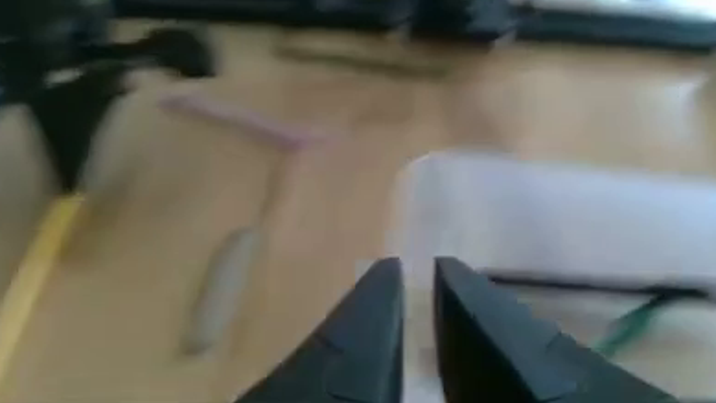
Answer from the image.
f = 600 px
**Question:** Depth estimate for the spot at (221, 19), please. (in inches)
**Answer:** Roughly 24.0 in

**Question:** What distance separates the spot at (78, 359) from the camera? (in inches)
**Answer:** Roughly 11.3 in

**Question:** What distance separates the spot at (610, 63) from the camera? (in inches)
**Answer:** Roughly 22.9 in

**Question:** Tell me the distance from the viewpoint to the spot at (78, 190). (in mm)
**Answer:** Roughly 353 mm

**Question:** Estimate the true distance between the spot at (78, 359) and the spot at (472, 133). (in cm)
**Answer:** Roughly 31.4 cm

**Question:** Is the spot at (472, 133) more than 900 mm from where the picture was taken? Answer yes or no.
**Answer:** No

